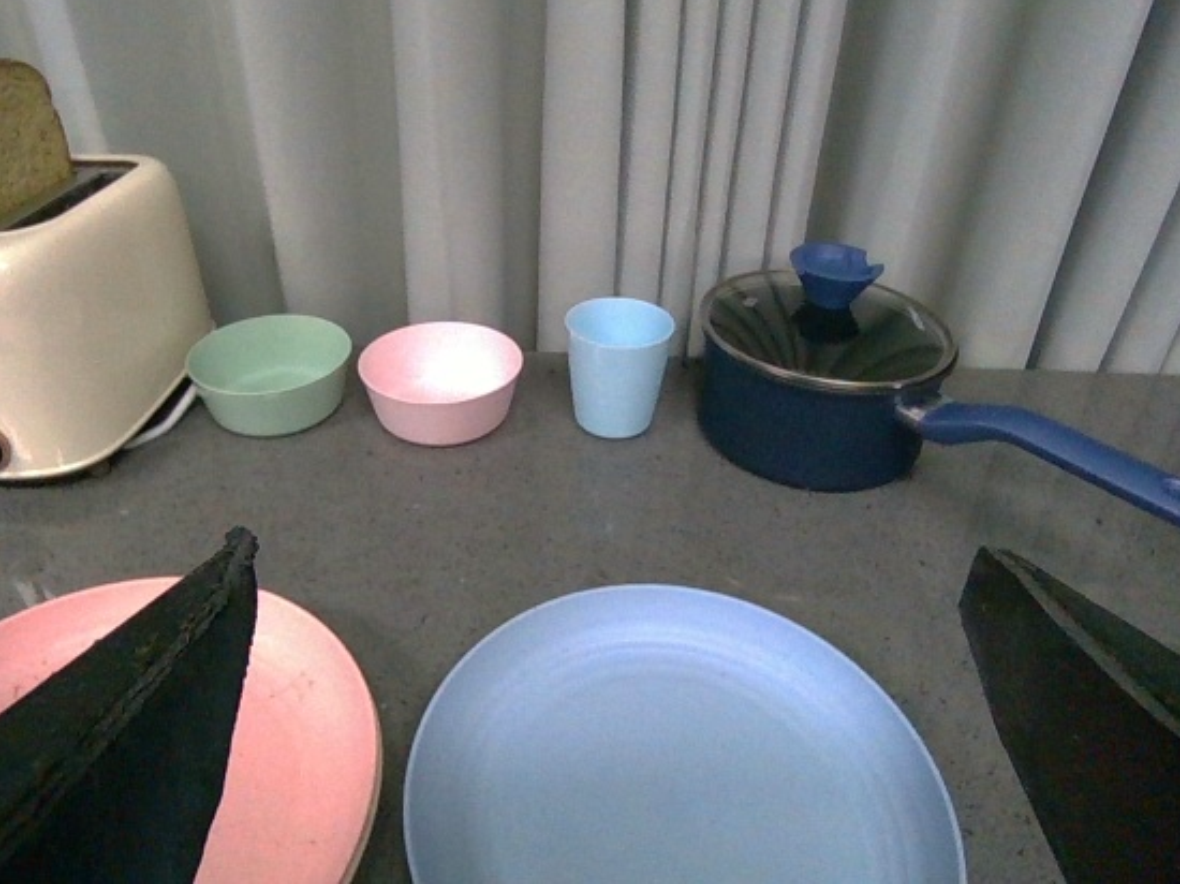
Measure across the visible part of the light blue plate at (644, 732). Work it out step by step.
Real size ≈ 22.0 cm
Edge pixels: (417, 734), (917, 734)
Apparent size = 917 − 417 = 500 px
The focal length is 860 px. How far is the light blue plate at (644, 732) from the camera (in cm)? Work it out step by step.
Depth = focal length × real size ÷ apparent size = 860 × 22.0 ÷ 500 = 37.8 cm
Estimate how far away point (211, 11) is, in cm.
61.6
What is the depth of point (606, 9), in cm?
57.6
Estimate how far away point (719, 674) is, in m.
0.429
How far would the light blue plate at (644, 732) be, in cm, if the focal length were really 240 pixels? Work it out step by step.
Depth = focal length × real size ÷ apparent size = 240 × 22.0 ÷ 500 = 10.6 cm
